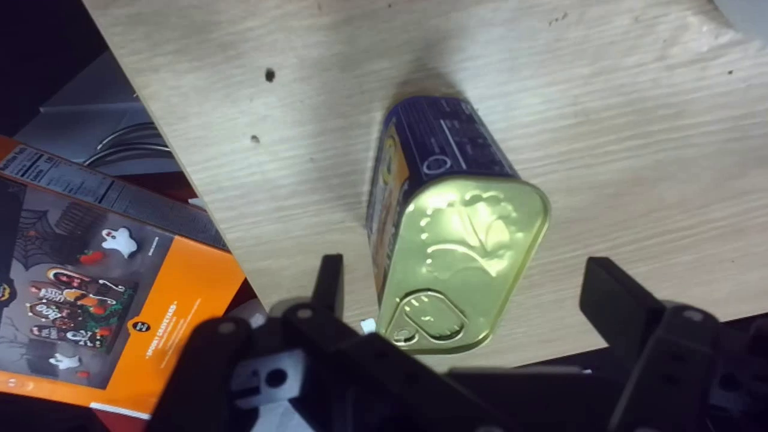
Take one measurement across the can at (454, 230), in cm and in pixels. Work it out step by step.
True span ≈ 11.0 cm
Endpoints: (433, 354), (475, 111)
Span in pixels = √((475 − 433)² + (354 − 111)²) = 247 px
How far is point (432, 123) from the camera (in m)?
0.180
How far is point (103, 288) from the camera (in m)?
0.437
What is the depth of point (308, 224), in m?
0.247
